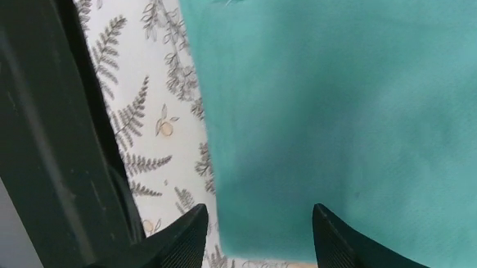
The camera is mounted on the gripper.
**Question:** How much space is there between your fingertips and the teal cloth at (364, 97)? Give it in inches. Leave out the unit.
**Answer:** 2.7

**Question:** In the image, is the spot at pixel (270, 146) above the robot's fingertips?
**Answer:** yes

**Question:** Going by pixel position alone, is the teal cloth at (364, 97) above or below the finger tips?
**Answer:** above

